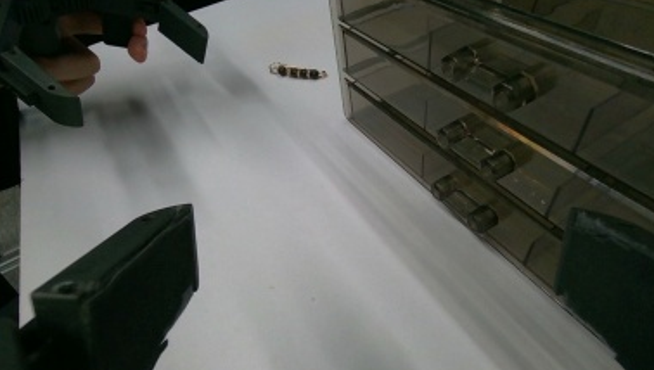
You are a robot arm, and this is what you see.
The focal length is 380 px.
[request] In terms of depth, which comes first from the camera: the surface at (312, 199) or the pin at (296, 71)? Reply in plain English.
[reply] Looking at the surface at (312, 199) and the pin at (296, 71), what sits nearer the lens is the surface at (312, 199).
[request] Given 200mm, is the surface at (597, 258) nearer the camera than that? True or false?
[reply] True.
[request] The surface at (568, 367) nearer to the lens than the surface at (82, 25)? True or false?
[reply] True.
[request] The surface at (568, 272) or the surface at (374, 89), which one's closer? Reply in plain English.
[reply] When the surface at (374, 89) and the surface at (568, 272) are compared by distance to the camera, the closer is the surface at (568, 272).
[request] Depth reading at the surface at (286, 82)? Reply in plain English.
[reply] The camera is separated from the surface at (286, 82) by 319mm.
